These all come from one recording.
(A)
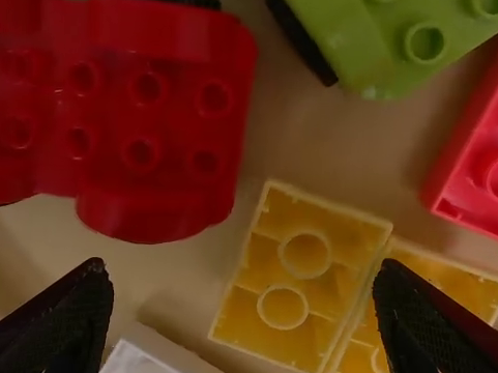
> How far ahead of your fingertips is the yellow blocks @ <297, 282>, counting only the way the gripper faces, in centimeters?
0.7
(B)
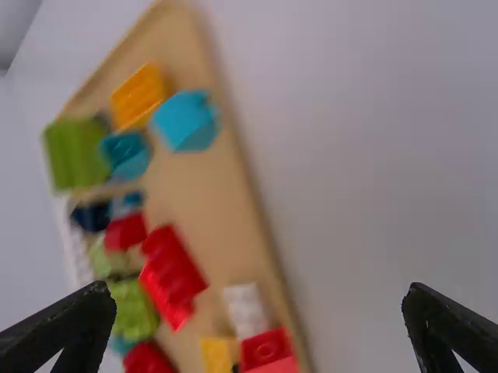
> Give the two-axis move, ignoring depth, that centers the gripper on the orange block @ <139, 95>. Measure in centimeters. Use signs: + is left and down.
[8.8, -3.7]
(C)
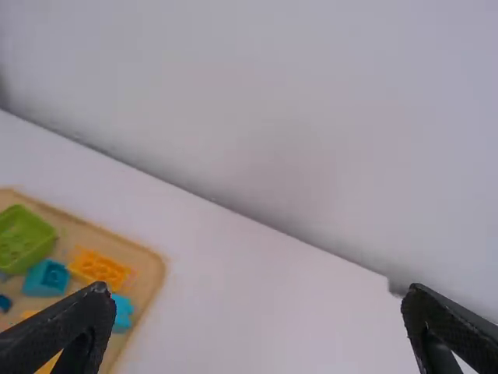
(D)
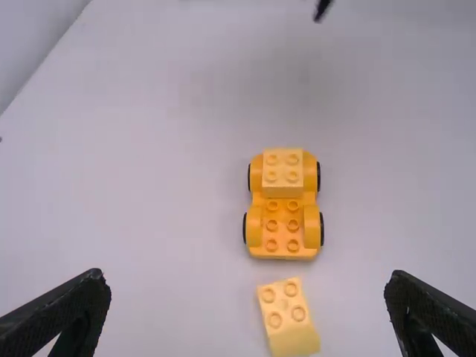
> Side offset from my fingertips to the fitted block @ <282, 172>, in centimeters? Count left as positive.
-3.0
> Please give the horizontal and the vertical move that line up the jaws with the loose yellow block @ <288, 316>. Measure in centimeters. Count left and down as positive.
[-2.9, 9.3]
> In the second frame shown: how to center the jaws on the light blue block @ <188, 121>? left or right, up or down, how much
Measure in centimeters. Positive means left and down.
[4.4, -2.6]
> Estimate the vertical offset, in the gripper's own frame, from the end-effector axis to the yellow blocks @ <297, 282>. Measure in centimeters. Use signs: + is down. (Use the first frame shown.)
0.7
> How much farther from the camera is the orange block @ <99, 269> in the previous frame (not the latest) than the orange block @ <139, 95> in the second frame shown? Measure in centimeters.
13.3
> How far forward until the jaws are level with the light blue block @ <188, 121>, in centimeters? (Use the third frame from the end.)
12.6
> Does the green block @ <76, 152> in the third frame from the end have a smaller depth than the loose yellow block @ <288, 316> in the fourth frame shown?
No.
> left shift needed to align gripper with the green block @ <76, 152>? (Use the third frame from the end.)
Yes.
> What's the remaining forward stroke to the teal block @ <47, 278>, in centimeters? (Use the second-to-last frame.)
18.5
